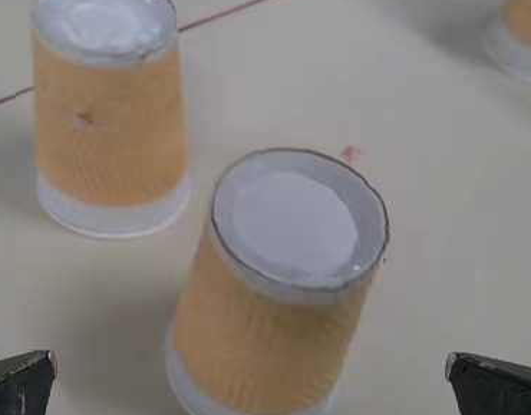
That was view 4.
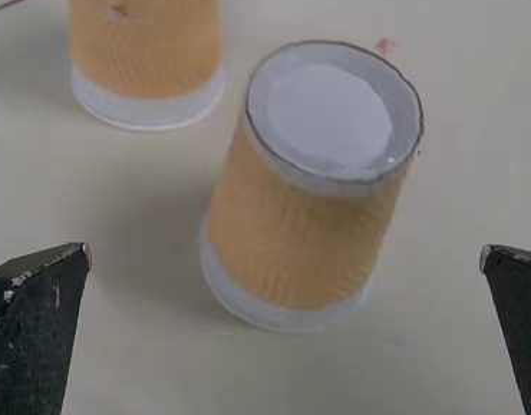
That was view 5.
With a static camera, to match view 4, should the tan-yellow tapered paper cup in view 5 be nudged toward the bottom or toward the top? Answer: Toward the bottom.
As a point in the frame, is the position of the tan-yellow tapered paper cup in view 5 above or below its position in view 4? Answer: Above.
